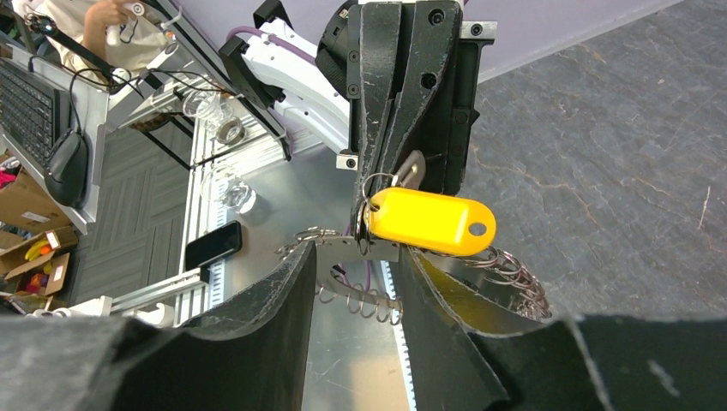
Measure longest side of the yellow tag. (in inches)
=> 1.9 inches
Does the yellow tag stretch wider than 2 inches?
=> No
